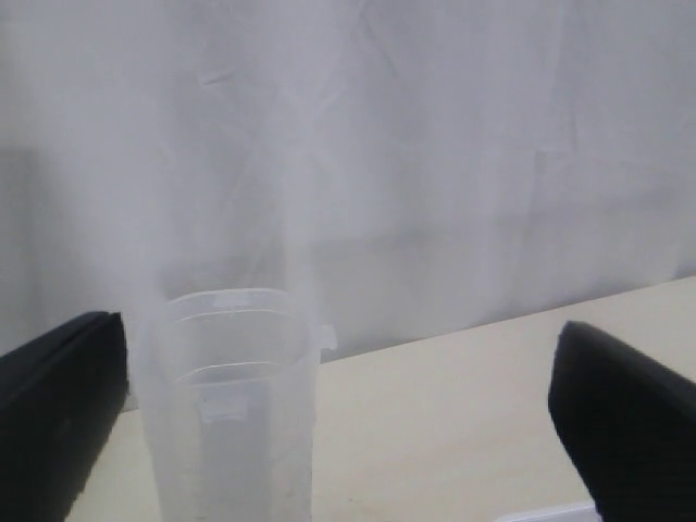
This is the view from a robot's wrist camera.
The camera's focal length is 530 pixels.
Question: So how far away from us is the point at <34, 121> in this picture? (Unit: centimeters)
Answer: Somewhere near 33 cm.

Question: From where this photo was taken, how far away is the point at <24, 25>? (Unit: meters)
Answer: Close to 0.31 m.

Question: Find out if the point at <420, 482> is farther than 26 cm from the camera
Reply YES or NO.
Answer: YES

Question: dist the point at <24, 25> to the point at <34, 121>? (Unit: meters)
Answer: About 0.05 m, straight-line.

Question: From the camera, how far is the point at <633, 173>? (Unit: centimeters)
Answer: I'd say 60 cm.

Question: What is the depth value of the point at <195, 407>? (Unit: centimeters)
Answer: Its depth is about 19 cm.

